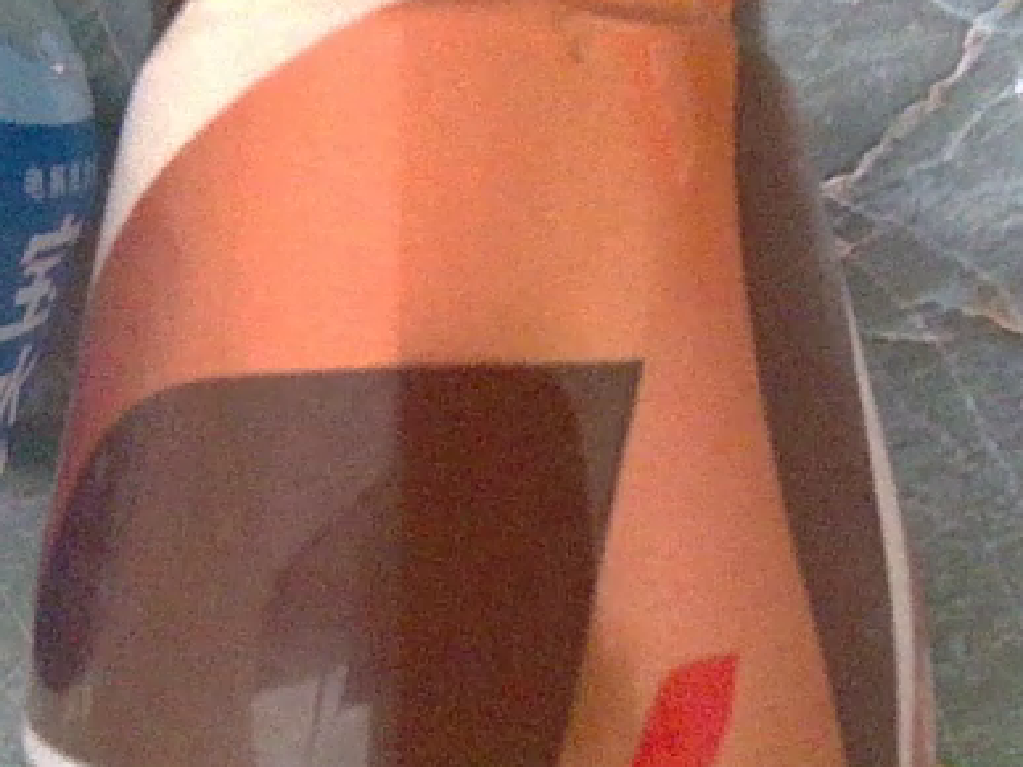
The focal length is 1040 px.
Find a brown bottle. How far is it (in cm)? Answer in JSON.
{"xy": [482, 702], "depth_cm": 5.2}
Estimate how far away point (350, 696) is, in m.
0.052
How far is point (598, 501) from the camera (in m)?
0.055
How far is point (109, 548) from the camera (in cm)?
5.9
